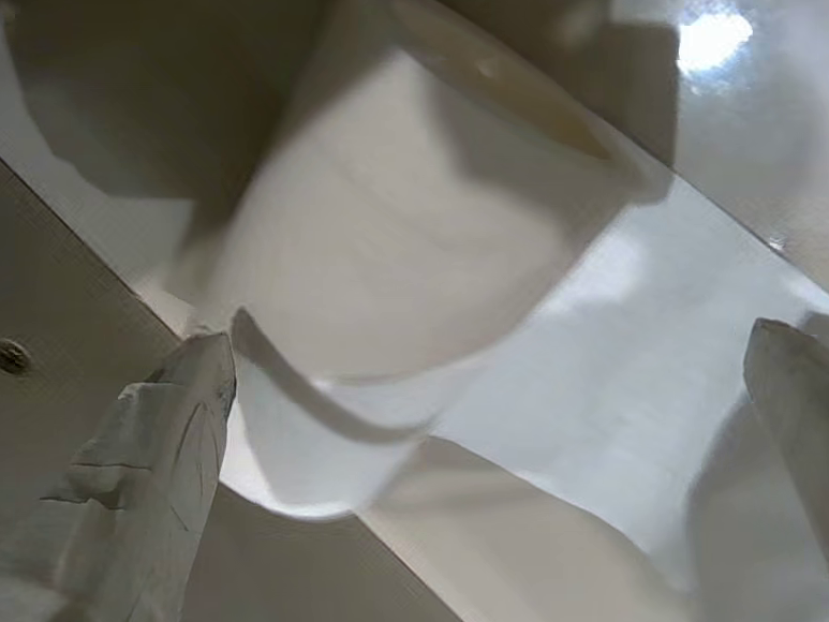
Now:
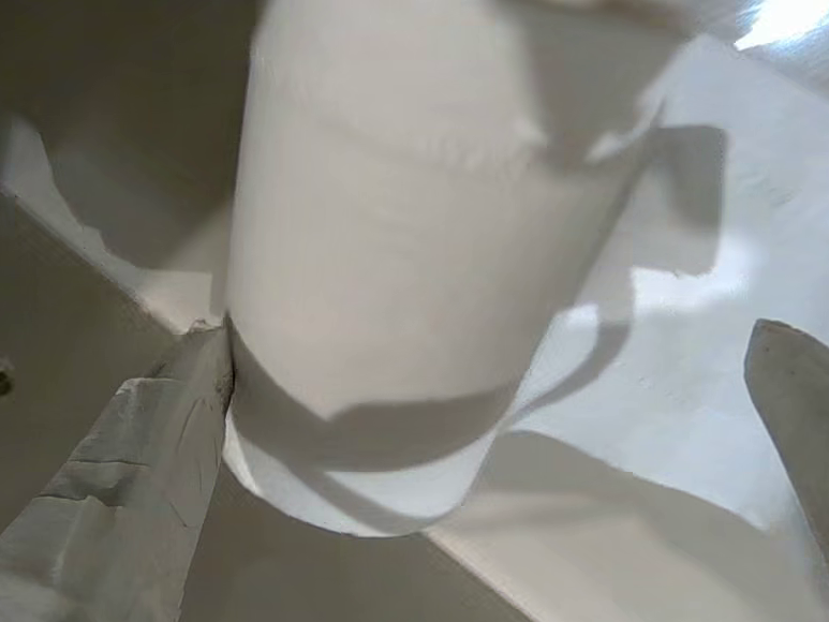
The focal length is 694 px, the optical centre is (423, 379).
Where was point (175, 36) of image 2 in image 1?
[219, 77]
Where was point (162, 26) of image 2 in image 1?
[209, 66]
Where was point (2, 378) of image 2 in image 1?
[21, 357]
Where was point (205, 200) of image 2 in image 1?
[217, 216]
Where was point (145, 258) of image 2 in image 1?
[149, 258]
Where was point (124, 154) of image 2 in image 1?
[149, 166]
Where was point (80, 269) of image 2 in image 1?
[87, 260]
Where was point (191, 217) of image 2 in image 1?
[201, 228]
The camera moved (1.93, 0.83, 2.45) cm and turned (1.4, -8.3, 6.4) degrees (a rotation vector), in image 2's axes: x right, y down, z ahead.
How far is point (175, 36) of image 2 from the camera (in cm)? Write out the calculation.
Same point in image 1: (219, 77)
Lens distortion: small
Without the rotation = (219, 77) rotated by (-1.4, 8.3, -6.4) degrees = (296, 125)
Disparity in x = 296 - 175 = 121 px
Pixels from centre = 296 - 423 = -127 px
Depth = (focal length * move right - pixels from centre * move ahead) / disparity = (694 * 1.93 - (-127) * 2.45) / 121 = (1339.42 - (-311.15)) / 121 = 1650.57 / 121 = 13.6 cm
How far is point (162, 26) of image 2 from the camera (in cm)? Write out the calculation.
Same point in image 1: (209, 66)
Lens distortion: small
Without the rotation = (209, 66) rotated by (-1.4, 8.3, -6.4) degrees = (286, 116)
Disparity in x = 286 - 162 = 124 px
Pixels from centre = 286 - 423 = -137 px
Depth = (focal length * move right - pixels from centre * move ahead) / disparity = (694 * 1.93 - (-137) * 2.45) / 124 = (1339.42 - (-335.65)) / 124 = 1675.07 / 124 = 13.5 cm
